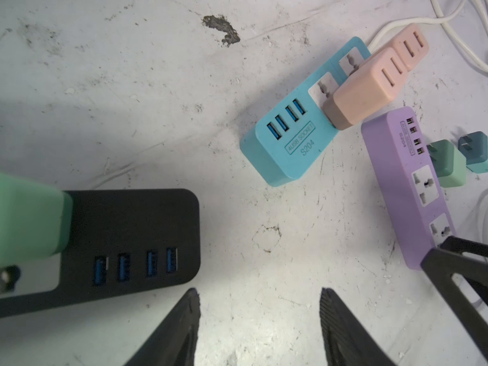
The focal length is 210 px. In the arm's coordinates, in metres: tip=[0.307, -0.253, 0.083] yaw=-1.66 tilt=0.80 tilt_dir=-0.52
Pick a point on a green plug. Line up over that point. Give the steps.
Green plug: pixel (19, 212)
Going straight down, the gripper lands at: (225, 277)
Offset right in the image ≈ -0.083 m
Offset up in the image ≈ 0.034 m
Image right, in the arm's axes = (cos(yaw), sin(yaw)) = (cos(-1.66), sin(-1.66)) = (-0.089, -0.996)
Image up, in the arm's axes = (-sin(yaw), cos(yaw)) = (0.996, -0.089)
Move = offset right × image right + offset up × image up = -0.083 × (-0.089, -0.996) + 0.034 × (0.996, -0.089) = (0.041, 0.080) m
Goal = tip + move = (0.307, -0.253) + (0.041, 0.080) = (0.348, -0.173) m
Distance to move = √(0.041² + 0.080²) = 0.090 m
Lined up before the move (within 0.02 m)? 0.090 ≥ 0.02, so no
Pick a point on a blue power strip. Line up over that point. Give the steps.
Blue power strip: pixel (292, 134)
Going straight down, the gripper lands at: (225, 277)
Offset right in the image ≈ 0.038 m
Offset up in the image ≈ 0.095 m
Image right, in the arm's axes = (cos(yaw), sin(yaw)) = (cos(-1.66), sin(-1.66)) = (-0.089, -0.996)
Image up, in the arm's axes = (-sin(yaw), cos(yaw)) = (0.996, -0.089)
Move = offset right × image right + offset up × image up = 0.038 × (-0.089, -0.996) + 0.095 × (0.996, -0.089) = (0.091, -0.046) m
Goal = tip + move = (0.307, -0.253) + (0.091, -0.046) = (0.398, -0.299) m
Distance to move = √(0.091² + (-0.046)²) = 0.102 m
Lined up before the move (within 0.02 m)? 0.102 ≥ 0.02, so no
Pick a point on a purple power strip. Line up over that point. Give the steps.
Purple power strip: pixel (399, 156)
Going straight down, the gripper lands at: (225, 277)
Offset right in the image ≈ 0.159 m
Offset up in the image ≈ 0.097 m
Image right, in the arm's axes = (cos(yaw), sin(yaw)) = (cos(-1.66), sin(-1.66)) = (-0.089, -0.996)
Image up, in the arm's axes = (-sin(yaw), cos(yaw)) = (0.996, -0.089)
Move = offset right × image right + offset up × image up = 0.159 × (-0.089, -0.996) + 0.097 × (0.996, -0.089) = (0.082, -0.167) m
Goal = tip + move = (0.307, -0.253) + (0.082, -0.167) = (0.389, -0.420) m
Distance to move = √(0.082² + (-0.167)²) = 0.186 m
Lined up before the move (within 0.02 m)? 0.186 ≥ 0.02, so no
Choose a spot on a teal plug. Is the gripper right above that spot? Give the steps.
Teal plug: pixel (475, 145)
Going straight down, the gripper lands at: (225, 277)
Offset right in the image ≈ 0.343 m
Offset up in the image ≈ 0.140 m
Image right, in the arm's axes = (cos(yaw), sin(yaw)) = (cos(-1.66), sin(-1.66)) = (-0.089, -0.996)
Image up, in the arm's axes = (-sin(yaw), cos(yaw)) = (0.996, -0.089)
Move = offset right × image right + offset up × image up = 0.343 × (-0.089, -0.996) + 0.140 × (0.996, -0.089) = (0.109, -0.354) m
Goal = tip + move = (0.307, -0.253) + (0.109, -0.354) = (0.416, -0.607) m
Distance to move = √(0.109² + (-0.354)²) = 0.370 m
Lined up (within 0.02 m)? 0.370 ≥ 0.02, so no
